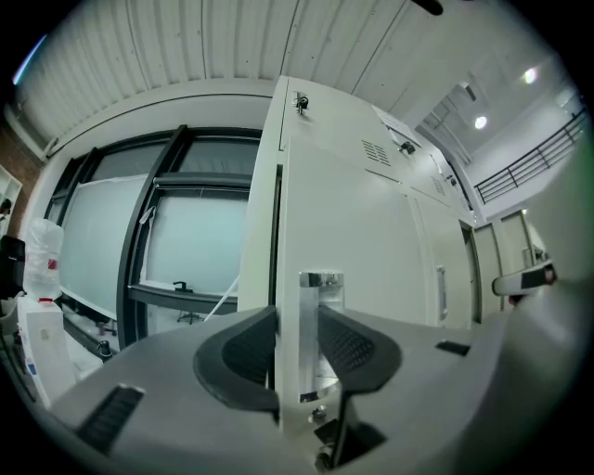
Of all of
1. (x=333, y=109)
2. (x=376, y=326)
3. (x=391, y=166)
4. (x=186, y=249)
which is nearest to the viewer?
(x=376, y=326)

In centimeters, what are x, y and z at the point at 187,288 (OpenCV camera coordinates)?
(-69.8, 33.6, 74.5)

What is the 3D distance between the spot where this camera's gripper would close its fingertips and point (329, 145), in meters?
0.266

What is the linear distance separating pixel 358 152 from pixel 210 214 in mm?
1009

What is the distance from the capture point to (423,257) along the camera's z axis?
0.653ft

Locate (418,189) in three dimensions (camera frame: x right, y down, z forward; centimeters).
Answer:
(29.6, -11.4, 26.3)

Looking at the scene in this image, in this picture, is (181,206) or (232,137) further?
(232,137)

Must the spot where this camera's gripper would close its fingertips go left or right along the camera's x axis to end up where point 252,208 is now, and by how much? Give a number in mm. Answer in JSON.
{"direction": "left", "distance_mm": 61}

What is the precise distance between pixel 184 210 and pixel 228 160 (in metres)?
0.629

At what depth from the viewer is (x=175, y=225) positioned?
85.0 centimetres

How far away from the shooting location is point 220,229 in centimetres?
90.7

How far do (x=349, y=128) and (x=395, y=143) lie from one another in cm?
17.0

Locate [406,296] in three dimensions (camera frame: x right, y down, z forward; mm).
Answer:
(166, 89, 168)

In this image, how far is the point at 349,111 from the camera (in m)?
0.308

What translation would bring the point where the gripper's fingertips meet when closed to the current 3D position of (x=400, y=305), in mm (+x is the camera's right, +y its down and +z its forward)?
(143, 45, 51)

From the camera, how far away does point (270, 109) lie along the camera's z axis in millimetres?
241

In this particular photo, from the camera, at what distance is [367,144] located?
0.869 ft

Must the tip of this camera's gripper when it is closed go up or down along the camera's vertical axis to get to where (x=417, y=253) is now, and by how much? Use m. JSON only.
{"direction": "up", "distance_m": 0.025}

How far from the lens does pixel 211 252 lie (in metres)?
0.854

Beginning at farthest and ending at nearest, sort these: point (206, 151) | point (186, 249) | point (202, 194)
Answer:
point (206, 151) > point (202, 194) > point (186, 249)

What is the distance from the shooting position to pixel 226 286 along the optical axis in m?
0.807

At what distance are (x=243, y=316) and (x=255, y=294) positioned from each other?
0.167 ft

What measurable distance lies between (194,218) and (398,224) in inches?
45.17

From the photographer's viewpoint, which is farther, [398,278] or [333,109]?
[333,109]

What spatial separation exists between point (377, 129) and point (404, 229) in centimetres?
32.2

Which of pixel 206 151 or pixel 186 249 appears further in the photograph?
pixel 206 151

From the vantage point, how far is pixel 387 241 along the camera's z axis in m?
0.186
